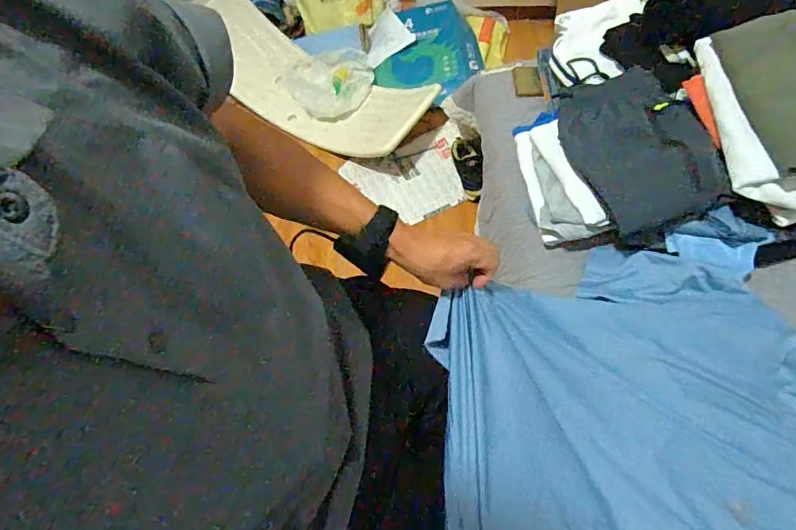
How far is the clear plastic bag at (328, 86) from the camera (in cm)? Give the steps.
Endpoints: (282, 82), (373, 82)
True span ≈ 27.4 cm
Apparent span = 373 − 282 = 91 px
Focal length ≈ 480 px
Distance from the camera = focal length × true span / apparent span = 480 × 27.4 / 91 = 144.5 cm
